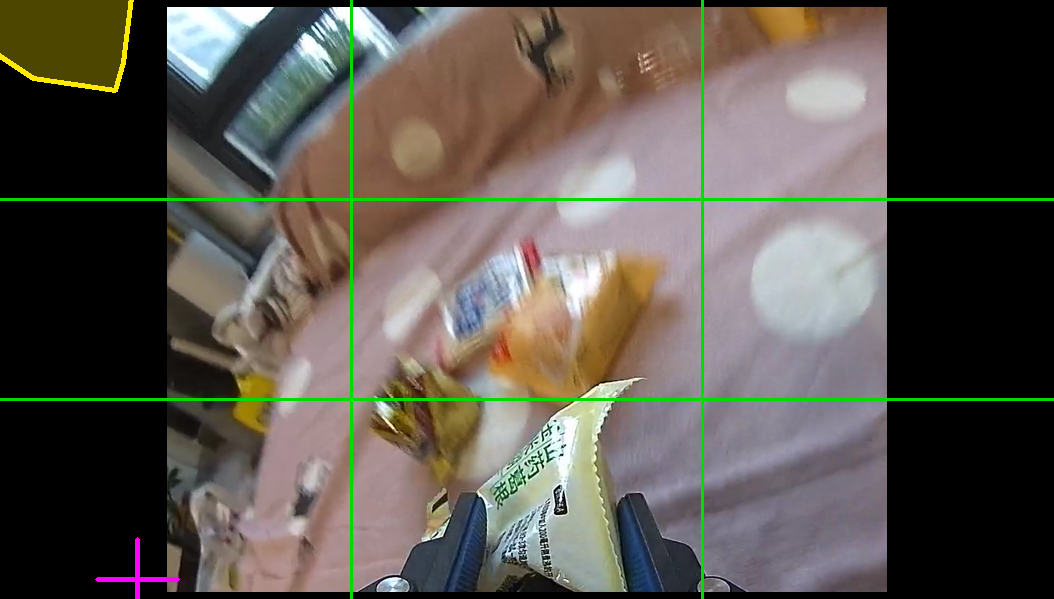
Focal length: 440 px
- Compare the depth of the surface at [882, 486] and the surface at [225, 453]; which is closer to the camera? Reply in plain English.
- It's the surface at [882, 486].
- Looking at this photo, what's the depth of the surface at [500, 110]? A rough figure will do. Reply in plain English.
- Roughly 485mm.
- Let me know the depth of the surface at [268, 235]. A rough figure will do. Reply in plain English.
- 1152mm or so.
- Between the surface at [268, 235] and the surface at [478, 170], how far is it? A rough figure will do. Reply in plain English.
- That's roughly 946mm.
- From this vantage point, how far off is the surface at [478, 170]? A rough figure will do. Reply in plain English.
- Around 525mm.
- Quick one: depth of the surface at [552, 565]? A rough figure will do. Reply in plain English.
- Roughly 86mm.
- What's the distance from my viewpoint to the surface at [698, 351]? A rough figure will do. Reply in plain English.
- 196mm from the camera.
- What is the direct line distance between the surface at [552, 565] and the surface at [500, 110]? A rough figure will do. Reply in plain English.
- Around 490mm, point to point.
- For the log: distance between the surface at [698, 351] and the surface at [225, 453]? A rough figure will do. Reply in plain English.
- ~2325mm
